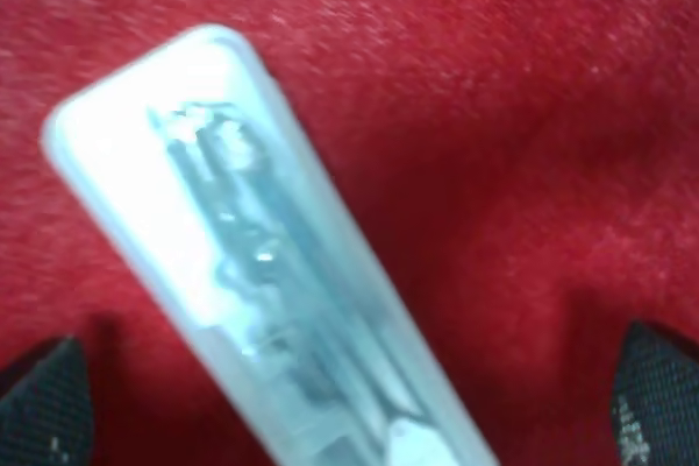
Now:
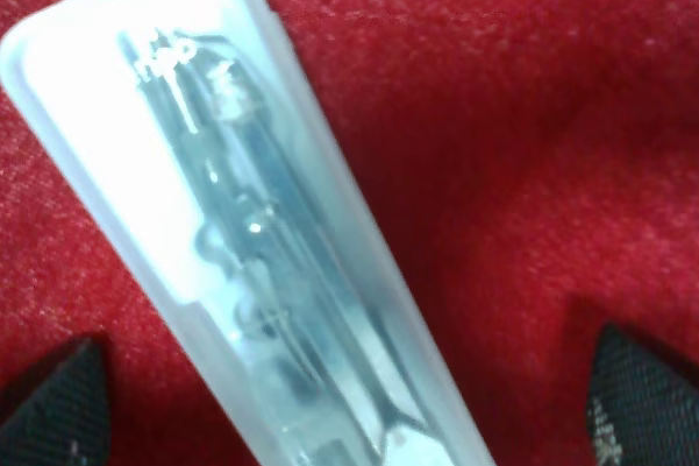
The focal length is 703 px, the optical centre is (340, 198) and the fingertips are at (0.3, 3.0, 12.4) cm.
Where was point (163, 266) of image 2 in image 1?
[187, 295]
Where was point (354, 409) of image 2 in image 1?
[358, 408]
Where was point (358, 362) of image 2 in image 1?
[360, 367]
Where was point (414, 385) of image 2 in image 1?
[412, 384]
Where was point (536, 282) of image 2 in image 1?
[514, 284]
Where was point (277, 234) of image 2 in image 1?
[284, 261]
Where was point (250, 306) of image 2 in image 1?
[263, 325]
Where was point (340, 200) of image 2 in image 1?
[336, 227]
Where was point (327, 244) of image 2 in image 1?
[327, 265]
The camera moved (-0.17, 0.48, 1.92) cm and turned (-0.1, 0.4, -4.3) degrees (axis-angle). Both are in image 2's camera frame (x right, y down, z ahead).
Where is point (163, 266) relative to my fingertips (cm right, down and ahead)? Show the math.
Match in image 1: (187, 295)
Lens distortion: small
Without the rotation = (187, 295) rotated by (0.1, -0.4, 4.3) degrees = (175, 282)
Disparity in y = 282 - 266 = 16 px
Pixels from centre = 282 - 198 = 84 px
Depth = (focal length * move down - pixels from centre * move ahead) / disparity = (703 * 0.48 - 84 * 1.92) / 16 = (337.44 - 161.28) / 16 = 176.16 / 16 = 11.0 cm
Right of the camera = (x - centre x) * depth / focal length = (163 - 340) * 11.0 / 703 = -2.8 cm
Down from the camera = (y - centre y) * depth / focal length = (266 - 198) * 11.0 / 703 = 1.1 cm
From the fingertips = (right, down, depth) - fingertips = (-2.8, 1.1, 11.0) - (0.3, 3.0, 12.4) = (-3.1, -1.9, -1.4) cm
Would the fingertips close on that exact spot? no
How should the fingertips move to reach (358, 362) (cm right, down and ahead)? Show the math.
Match in image 1: (360, 367)
Lens distortion: small, but the parallax is too slight for a reliable depth
Depth by eye ~ 11.9 cm
Right of the camera = (x - centre x) * depth / focal length = (358 - 340) * 11.9 / 703 = 0.3 cm
Down from the camera = (y - centre y) * depth / focal length = (362 - 198) * 11.9 / 703 = 2.8 cm
From the fingertips = (right, down, depth) - fingertips = (0.3, 2.8, 11.9) - (0.3, 3.0, 12.4) = (0.0, -0.2, -0.5) cm
Would the fingertips close on that exact spot? yes
